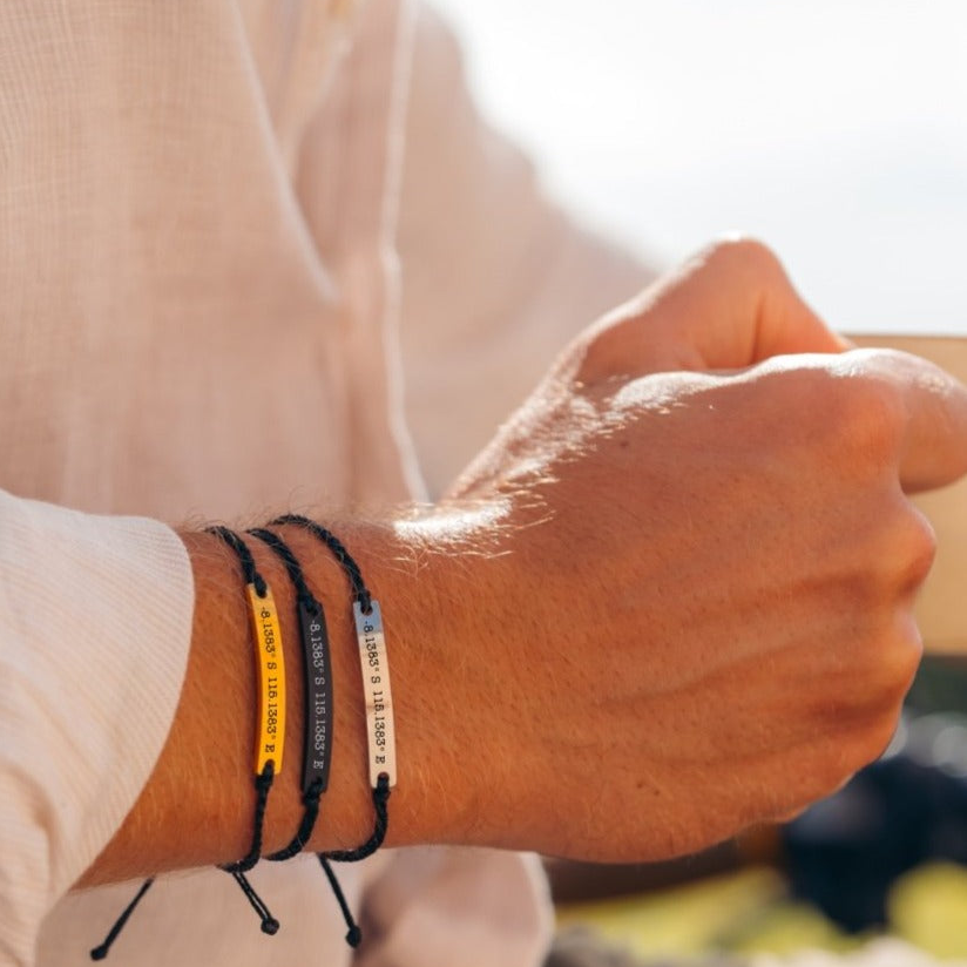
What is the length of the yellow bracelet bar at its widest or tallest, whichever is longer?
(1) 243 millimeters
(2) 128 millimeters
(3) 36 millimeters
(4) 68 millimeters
3
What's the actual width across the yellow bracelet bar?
5 millimeters.
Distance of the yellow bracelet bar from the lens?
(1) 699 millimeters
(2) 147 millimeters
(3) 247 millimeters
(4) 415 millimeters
4
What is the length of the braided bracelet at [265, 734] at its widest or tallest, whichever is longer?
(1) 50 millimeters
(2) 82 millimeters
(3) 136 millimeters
2
